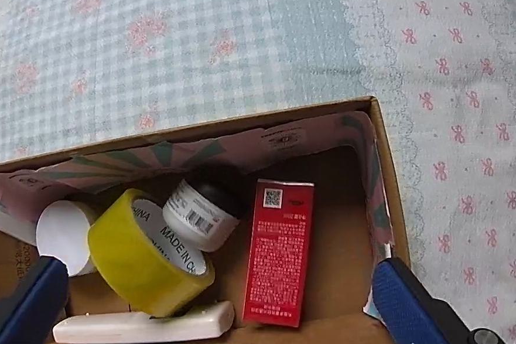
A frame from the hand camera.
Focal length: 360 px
To nest the flat white remote-like bar onto the white-lidded jar at (63, 236), which horizontal direction must the flat white remote-like bar move as the camera sees it: right or left?
Answer: left
Sweeping your eyes across the image from right to left, which do you reach first, the yellow tape roll or the white-lidded jar at (63, 236)?
Answer: the yellow tape roll
Would a gripper nudging the yellow tape roll straight to the image's vertical midline push it left or right?
Answer: right
After mirroring the image left-to-right, which would appear higher, the barcode jar at (201, 218) or the flat white remote-like bar?
Answer: the barcode jar
If the image were flipped top to bottom before planning, on which side, right or left, would the flat white remote-like bar appear?
Answer: left
